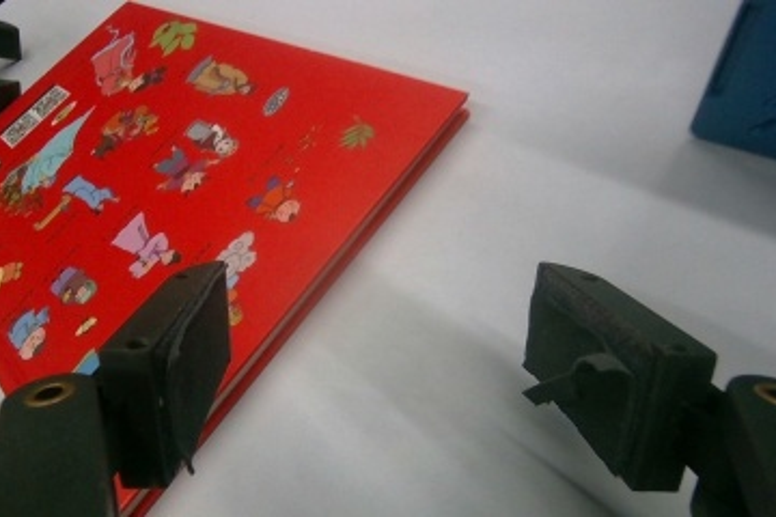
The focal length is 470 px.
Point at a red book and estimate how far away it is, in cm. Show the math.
Location: (147, 182)
Edges: (0, 388), (279, 43)
Size in pixels = √((279 - 0)² + (388 - 43)²) = 444 px
Actual size ≈ 17.5 cm
Distance from the camera = focal length · actual size / size in pixels = 470 · 17.5 / 444 = 18.5 cm
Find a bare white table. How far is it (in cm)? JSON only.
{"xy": [529, 175], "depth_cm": 14.6}
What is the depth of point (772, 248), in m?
0.113
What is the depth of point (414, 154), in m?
0.152
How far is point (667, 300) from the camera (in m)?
0.116
